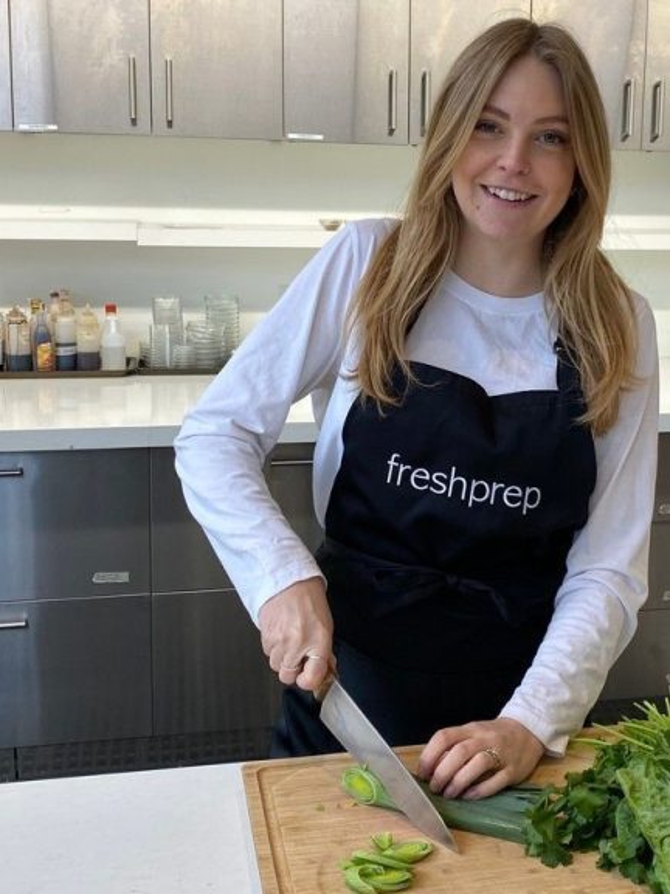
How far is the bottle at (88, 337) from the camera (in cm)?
363.3
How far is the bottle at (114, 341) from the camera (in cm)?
364.6
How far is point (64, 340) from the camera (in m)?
3.623
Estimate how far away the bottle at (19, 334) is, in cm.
358.8
